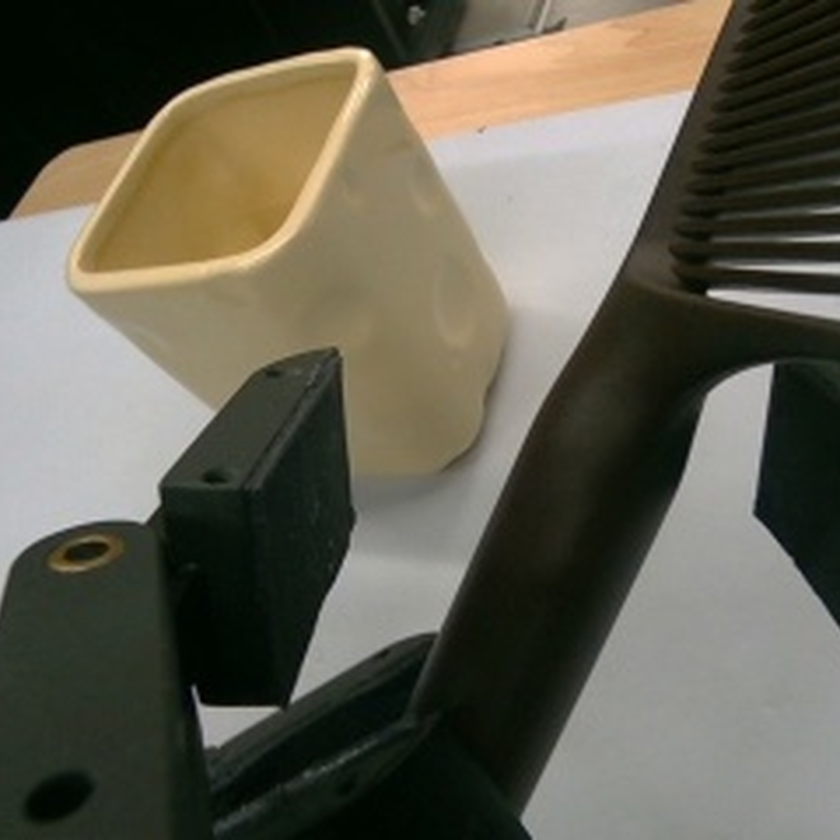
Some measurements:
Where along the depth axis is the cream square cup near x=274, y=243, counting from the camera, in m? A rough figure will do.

About 0.17 meters.

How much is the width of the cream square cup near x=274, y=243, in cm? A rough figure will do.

About 13 centimeters.

